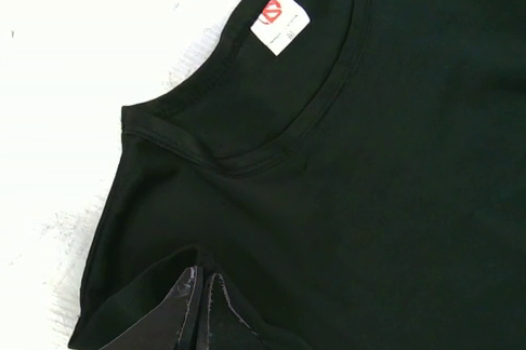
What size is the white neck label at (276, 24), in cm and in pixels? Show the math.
Physical size ≈ 3.0 cm
Edges: (260, 41), (297, 4)
Apparent size = sqrt((297 - 260)^2 + (41 - 4)^2) = 52 px
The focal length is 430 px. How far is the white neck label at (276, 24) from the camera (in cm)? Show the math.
Distance = focal length * physical size / apparent size = 430 * 3.0 / 52 = 24.8 cm
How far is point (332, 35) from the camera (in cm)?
25.2
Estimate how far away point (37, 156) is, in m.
0.229
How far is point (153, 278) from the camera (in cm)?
23.5
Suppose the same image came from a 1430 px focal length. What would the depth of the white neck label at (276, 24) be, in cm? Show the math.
Distance = focal length * physical size / apparent size = 1430 * 3.0 / 52 = 82.5 cm
